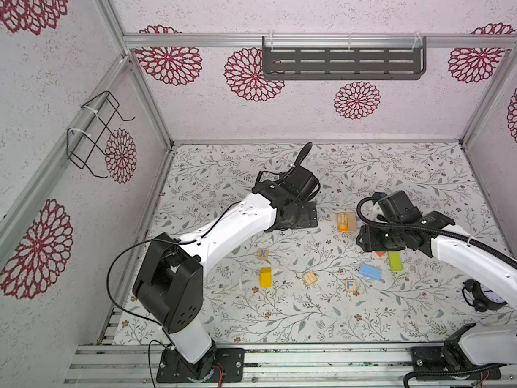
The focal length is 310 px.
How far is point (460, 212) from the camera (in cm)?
103.7
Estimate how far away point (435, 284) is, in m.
0.884
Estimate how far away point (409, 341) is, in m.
0.796
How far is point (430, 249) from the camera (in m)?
0.596
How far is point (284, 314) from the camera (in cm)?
83.4
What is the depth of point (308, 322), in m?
0.822
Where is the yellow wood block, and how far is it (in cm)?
(265, 274), 88.4 cm
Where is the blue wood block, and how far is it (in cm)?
(365, 270), 90.2 cm
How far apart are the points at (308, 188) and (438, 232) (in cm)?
27.4
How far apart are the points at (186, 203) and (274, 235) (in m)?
0.328
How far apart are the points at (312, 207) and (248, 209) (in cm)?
27.7
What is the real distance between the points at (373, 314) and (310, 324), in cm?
17.1
